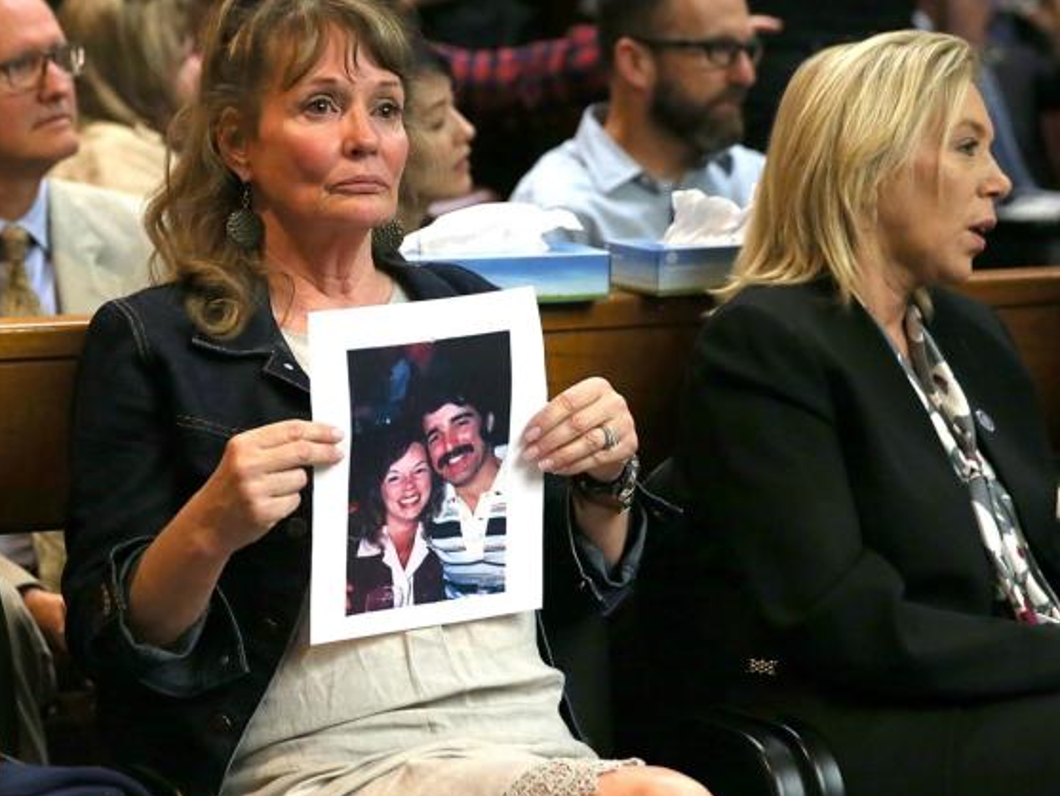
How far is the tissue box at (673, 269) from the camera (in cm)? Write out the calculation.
Endpoints: (609, 265), (733, 269)
Actual span ≈ 15.9 cm
Apparent span = √((733 - 609)² + (269 - 265)²) = 124 px
Focal length ≈ 2360 px
Distance from the camera = focal length · actual span / apparent span = 2360 · 15.9 / 124 = 302.6 cm
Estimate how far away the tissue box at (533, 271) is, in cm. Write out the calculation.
Endpoints: (423, 261), (587, 245)
Actual span ≈ 20.7 cm
Apparent span = √((587 - 423)² + (261 - 245)²) = 165 px
Distance from the camera = focal length · actual span / apparent span = 2360 · 20.7 / 165 = 296.1 cm
